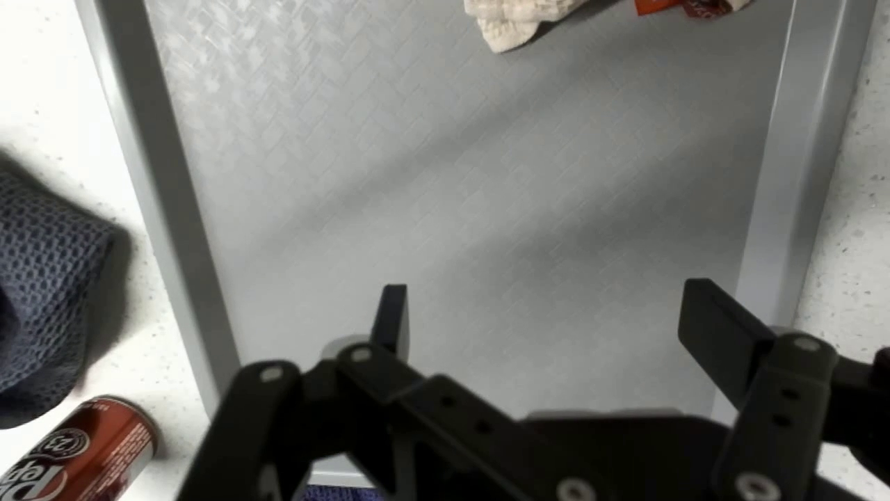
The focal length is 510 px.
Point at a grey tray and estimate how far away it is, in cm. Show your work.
Pixel: (473, 174)
Opposite edges: (142, 209), (820, 209)
Size in pixels = 820 − 142 = 678 px
Actual size ≈ 30.3 cm
Depth = focal length × actual size ÷ size in pixels = 510 × 30.3 ÷ 678 = 22.8 cm
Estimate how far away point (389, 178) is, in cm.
24.1
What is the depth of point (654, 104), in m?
0.21
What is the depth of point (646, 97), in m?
0.21
